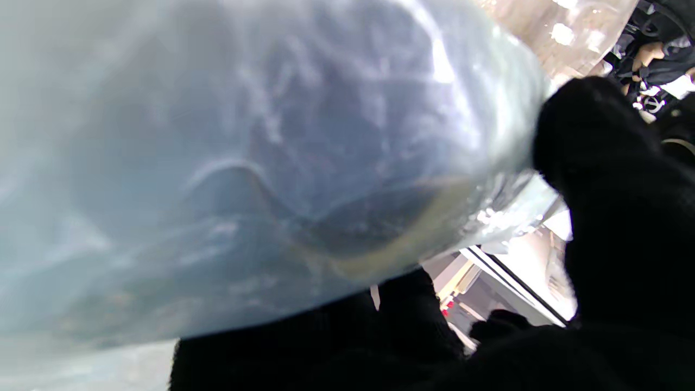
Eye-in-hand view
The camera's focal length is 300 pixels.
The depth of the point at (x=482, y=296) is 88.4 cm.
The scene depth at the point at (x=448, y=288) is 83.0 cm.
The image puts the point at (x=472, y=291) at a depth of 88.1 cm.
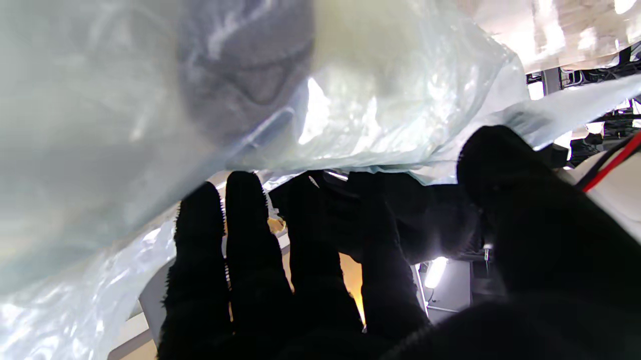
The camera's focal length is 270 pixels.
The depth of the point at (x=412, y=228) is 17.3 cm.
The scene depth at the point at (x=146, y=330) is 39.1 cm.
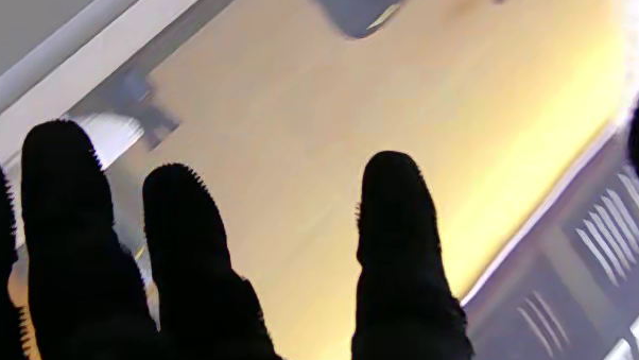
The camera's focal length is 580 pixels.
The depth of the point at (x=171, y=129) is 40.6 cm.
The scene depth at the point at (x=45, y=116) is 36.7 cm.
